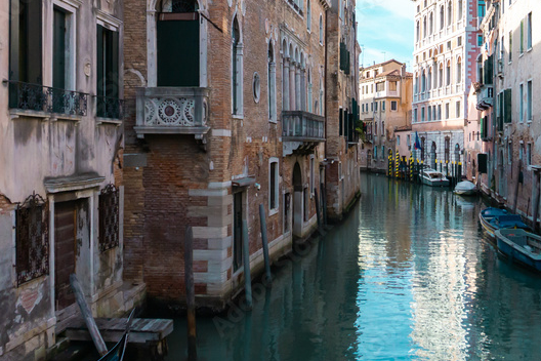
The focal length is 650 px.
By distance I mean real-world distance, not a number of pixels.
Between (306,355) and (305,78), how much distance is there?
1191 cm

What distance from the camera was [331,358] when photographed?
36.1 ft

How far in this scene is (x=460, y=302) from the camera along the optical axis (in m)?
14.5

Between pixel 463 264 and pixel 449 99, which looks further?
pixel 449 99

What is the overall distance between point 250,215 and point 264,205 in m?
1.37

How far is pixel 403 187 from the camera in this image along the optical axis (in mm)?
45475

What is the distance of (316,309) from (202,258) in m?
3.20

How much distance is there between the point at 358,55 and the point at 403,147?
18325 millimetres

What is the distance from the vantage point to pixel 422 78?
165 feet

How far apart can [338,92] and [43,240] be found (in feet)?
68.6

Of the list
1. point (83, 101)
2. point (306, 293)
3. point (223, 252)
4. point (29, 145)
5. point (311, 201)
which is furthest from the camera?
point (311, 201)

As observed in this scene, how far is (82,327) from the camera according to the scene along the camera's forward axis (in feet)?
31.0

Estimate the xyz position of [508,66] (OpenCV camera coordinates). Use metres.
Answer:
(10.34, -4.95, 27.36)

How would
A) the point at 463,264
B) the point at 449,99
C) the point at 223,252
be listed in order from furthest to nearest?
the point at 449,99, the point at 463,264, the point at 223,252

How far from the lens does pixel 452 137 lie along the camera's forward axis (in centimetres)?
4441

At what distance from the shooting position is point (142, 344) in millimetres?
9535

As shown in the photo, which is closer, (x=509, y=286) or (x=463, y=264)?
(x=509, y=286)

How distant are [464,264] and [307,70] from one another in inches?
318

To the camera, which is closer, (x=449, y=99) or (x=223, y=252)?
(x=223, y=252)

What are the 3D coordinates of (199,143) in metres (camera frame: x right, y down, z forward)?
(-1.24, -0.67, 11.66)

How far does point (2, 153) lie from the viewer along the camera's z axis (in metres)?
7.44

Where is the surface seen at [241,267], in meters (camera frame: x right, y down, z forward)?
(-0.59, 1.81, 13.98)

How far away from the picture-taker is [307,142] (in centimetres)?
1899
